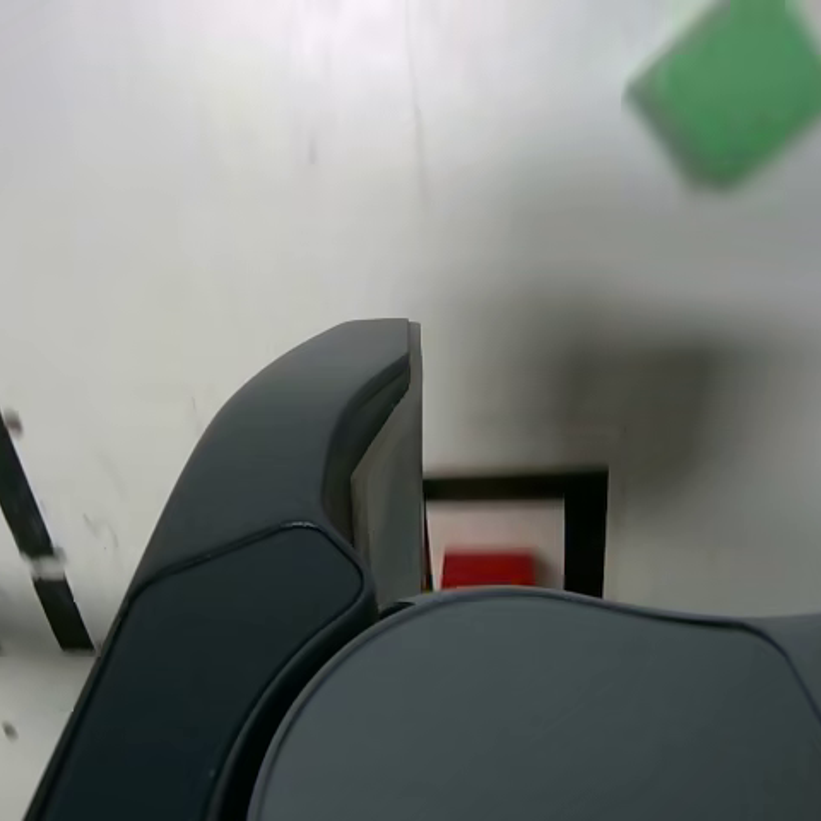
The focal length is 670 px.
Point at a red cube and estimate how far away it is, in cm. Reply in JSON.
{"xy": [488, 567], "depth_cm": 29.6}
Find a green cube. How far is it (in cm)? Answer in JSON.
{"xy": [734, 86], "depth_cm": 19.9}
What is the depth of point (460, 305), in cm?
25.8
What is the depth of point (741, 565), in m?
0.295
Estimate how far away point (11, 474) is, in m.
0.318
